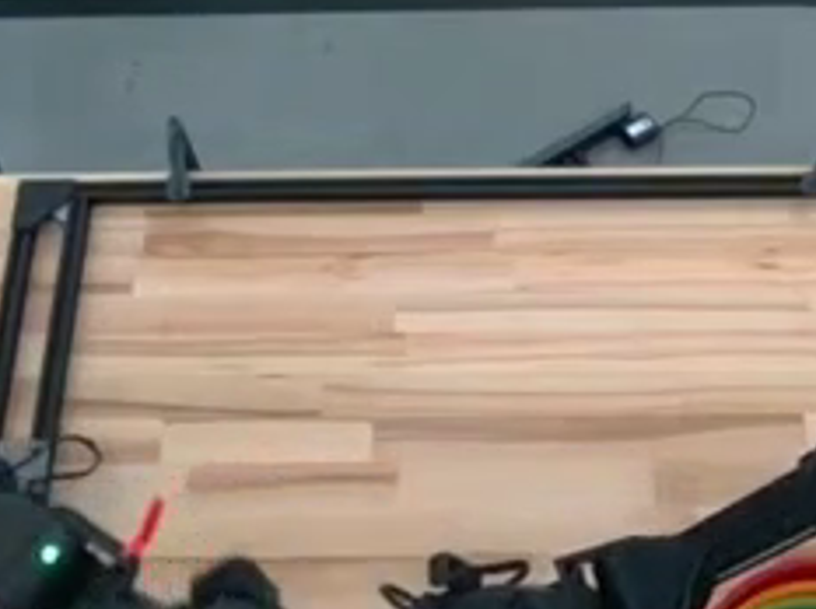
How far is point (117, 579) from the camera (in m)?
0.72
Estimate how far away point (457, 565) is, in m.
0.93
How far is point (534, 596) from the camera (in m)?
0.77
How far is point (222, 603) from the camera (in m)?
0.80
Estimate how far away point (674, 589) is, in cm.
78.4
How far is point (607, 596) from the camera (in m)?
0.82
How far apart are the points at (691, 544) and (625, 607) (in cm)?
7.2
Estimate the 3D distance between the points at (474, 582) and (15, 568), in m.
0.38
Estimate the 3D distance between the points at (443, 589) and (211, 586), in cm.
18.7
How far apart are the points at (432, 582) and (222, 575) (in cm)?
17.3
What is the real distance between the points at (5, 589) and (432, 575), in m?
0.35
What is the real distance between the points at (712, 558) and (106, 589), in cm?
40.2
